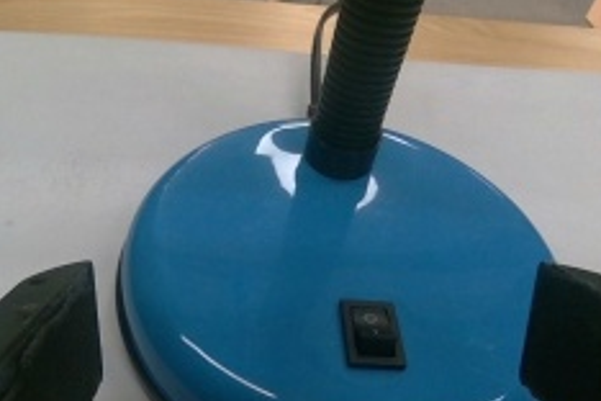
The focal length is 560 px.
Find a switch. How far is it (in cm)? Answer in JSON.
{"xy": [368, 320], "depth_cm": 15.0}
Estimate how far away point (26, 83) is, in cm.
24.9
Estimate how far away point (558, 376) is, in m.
0.092
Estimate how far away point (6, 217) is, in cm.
19.7
